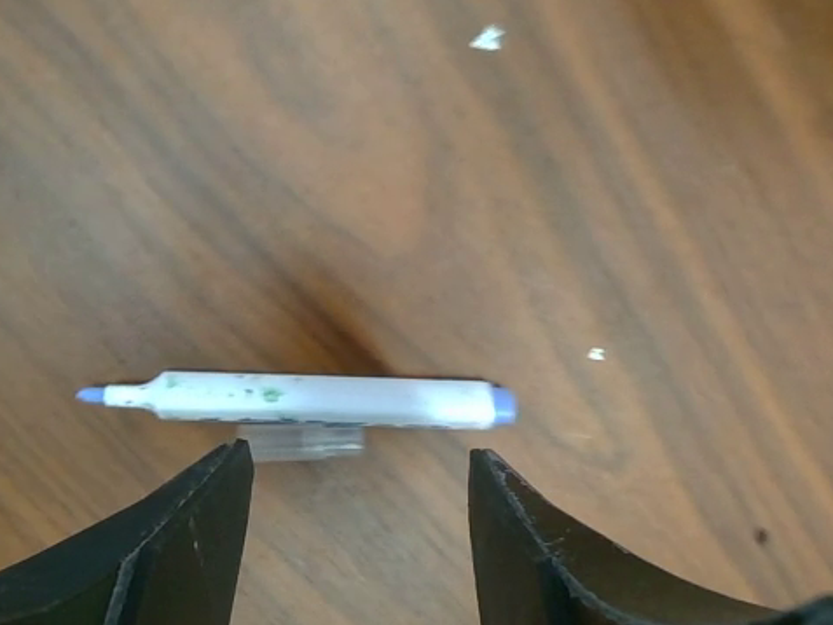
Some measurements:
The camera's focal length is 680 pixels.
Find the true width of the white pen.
around 1.2 cm
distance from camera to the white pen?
around 17.5 cm
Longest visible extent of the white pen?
around 11.4 cm
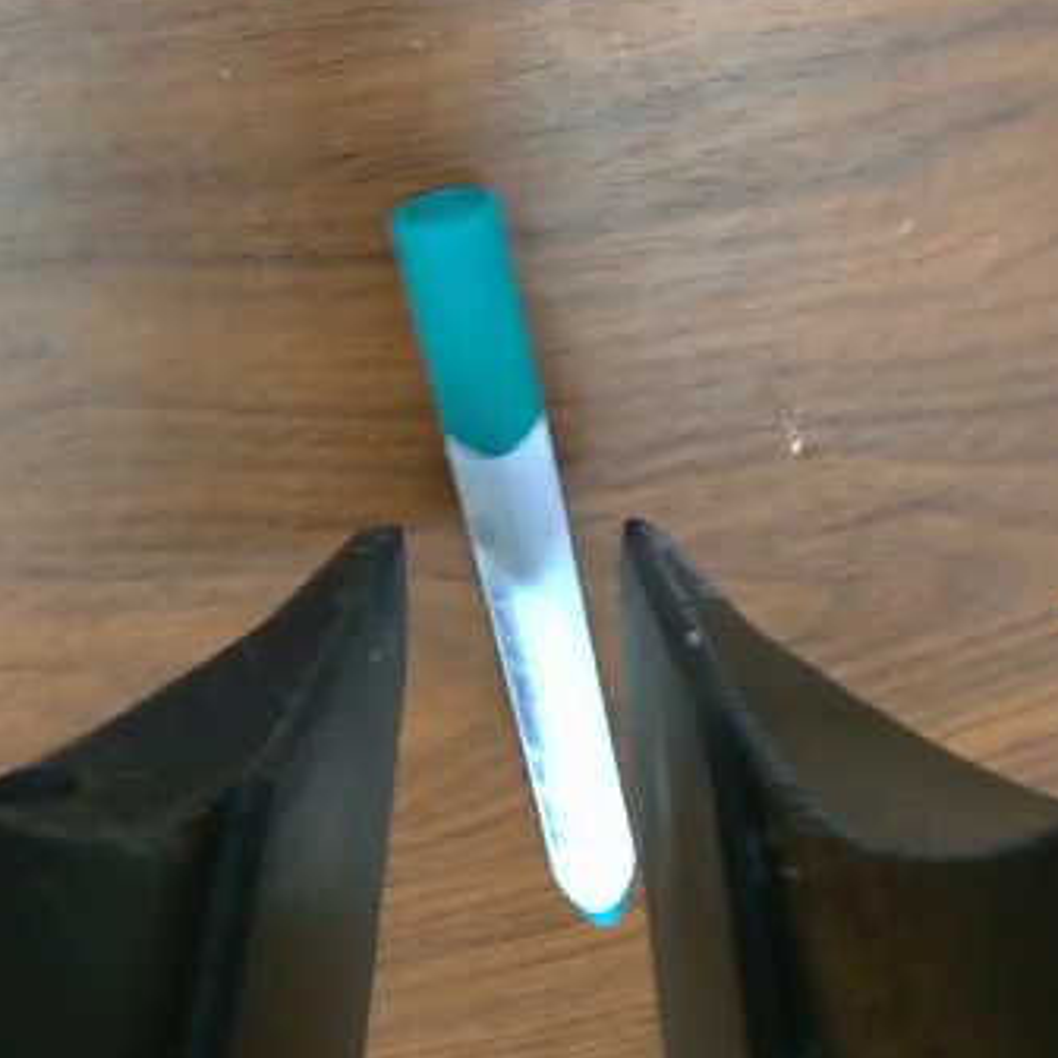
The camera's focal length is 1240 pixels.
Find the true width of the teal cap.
around 1.3 cm
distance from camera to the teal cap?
around 14.3 cm
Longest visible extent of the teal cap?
around 3.3 cm
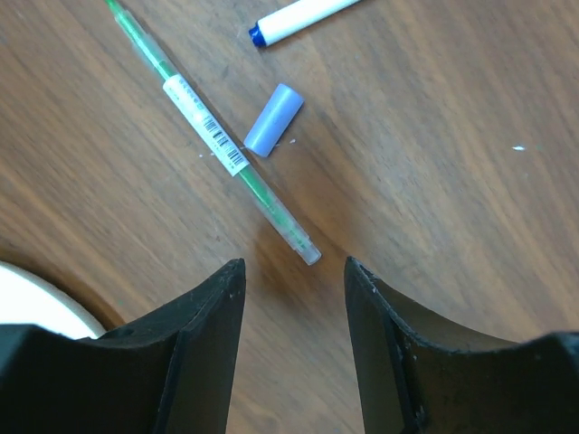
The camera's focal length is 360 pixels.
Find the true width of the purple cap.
around 1.3 cm
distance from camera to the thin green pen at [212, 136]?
around 15.3 cm
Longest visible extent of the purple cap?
around 3.0 cm
